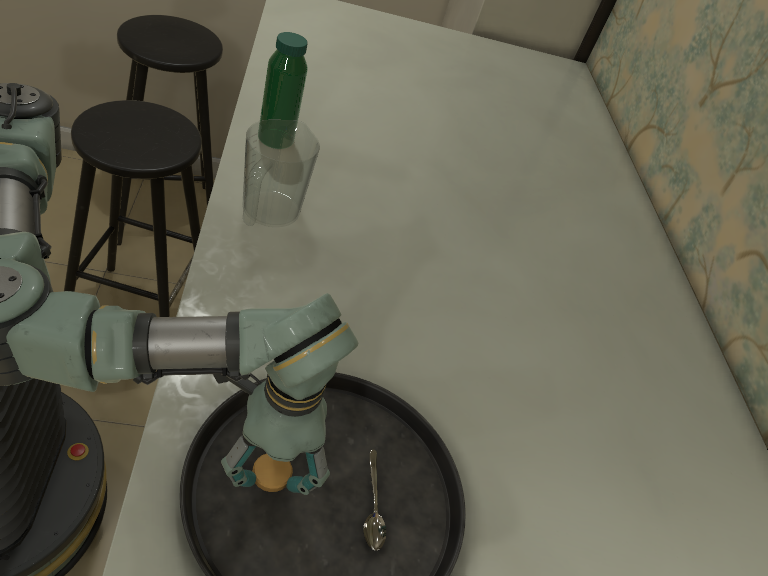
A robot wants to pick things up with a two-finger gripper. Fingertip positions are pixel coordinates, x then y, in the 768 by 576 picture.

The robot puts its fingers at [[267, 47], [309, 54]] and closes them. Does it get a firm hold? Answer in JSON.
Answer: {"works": true}

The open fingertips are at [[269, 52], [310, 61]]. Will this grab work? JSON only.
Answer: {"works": true}

